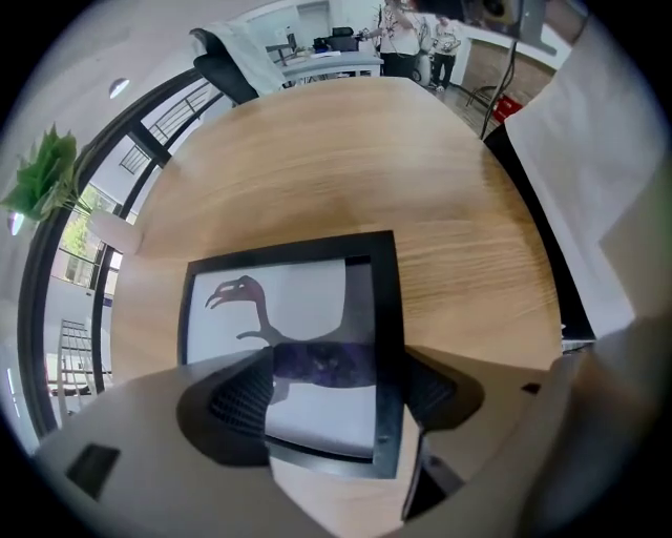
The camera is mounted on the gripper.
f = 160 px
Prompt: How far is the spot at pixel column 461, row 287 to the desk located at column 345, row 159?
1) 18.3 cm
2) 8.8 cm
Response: 1

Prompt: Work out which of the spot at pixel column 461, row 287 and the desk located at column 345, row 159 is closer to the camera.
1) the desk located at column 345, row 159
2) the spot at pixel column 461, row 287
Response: 2

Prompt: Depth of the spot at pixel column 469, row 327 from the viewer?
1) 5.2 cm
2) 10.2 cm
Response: 2

